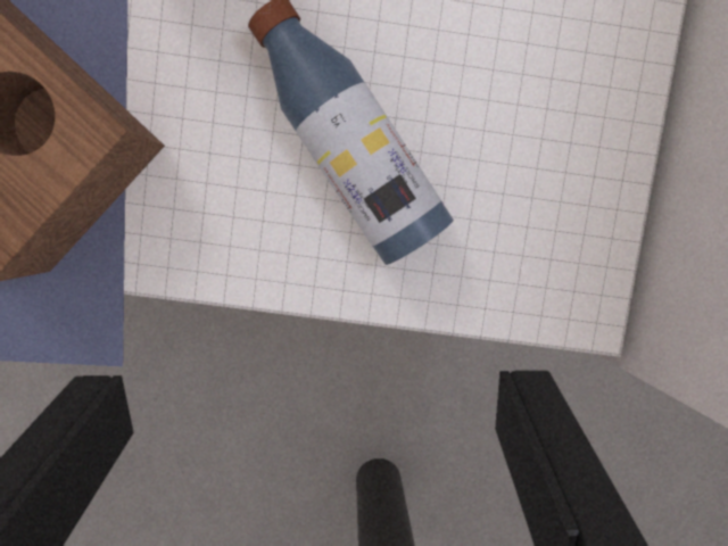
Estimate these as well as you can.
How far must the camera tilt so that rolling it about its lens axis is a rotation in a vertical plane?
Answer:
~84°
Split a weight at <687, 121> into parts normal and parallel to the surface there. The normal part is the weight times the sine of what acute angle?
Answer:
~0°
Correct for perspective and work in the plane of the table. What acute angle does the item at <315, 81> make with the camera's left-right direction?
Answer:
~56°
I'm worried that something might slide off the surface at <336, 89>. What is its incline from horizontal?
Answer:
~15°
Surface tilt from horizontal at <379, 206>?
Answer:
~22°
